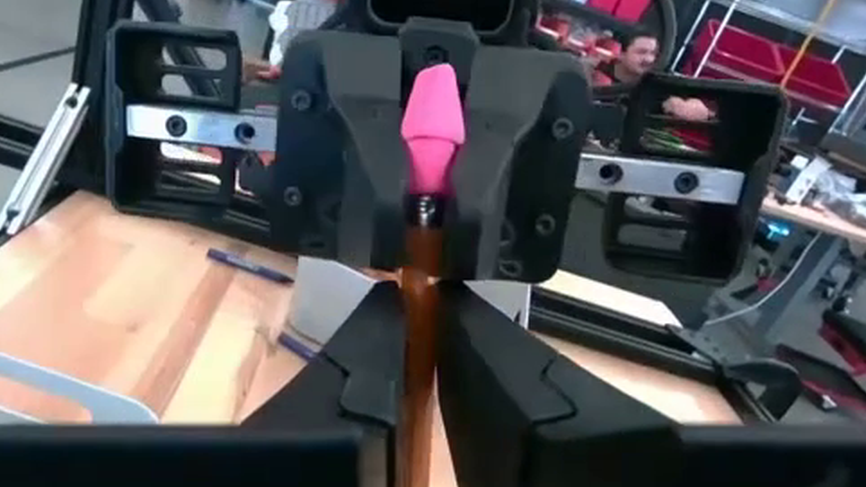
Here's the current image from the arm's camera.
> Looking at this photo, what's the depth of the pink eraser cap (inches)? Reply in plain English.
Seen from the camera, the pink eraser cap lies at a depth of 4.5in.
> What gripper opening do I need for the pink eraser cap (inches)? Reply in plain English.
The physical width of the pink eraser cap comes out to 0.5in.
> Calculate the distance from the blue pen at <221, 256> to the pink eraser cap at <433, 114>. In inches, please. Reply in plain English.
The distance separating the blue pen at <221, 256> and the pink eraser cap at <433, 114> is roughly 18.5in.
